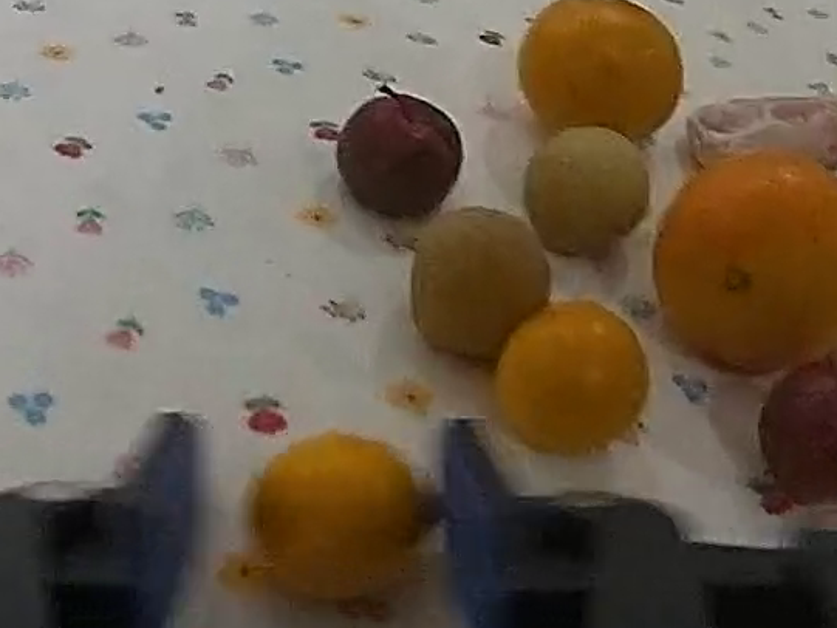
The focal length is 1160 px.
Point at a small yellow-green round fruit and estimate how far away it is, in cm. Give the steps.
Position in the image: (590, 170)
Opposite edges: (587, 127), (587, 255)
Apparent size = 255 - 127 = 128 px
Real size ≈ 2.6 cm
Distance from the camera = focal length · real size / apparent size = 1160 · 2.6 / 128 = 23.6 cm
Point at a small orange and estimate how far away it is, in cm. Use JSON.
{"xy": [763, 248], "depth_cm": 19.7}
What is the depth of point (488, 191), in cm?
25.1
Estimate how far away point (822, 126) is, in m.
0.261
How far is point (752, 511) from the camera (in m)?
0.185
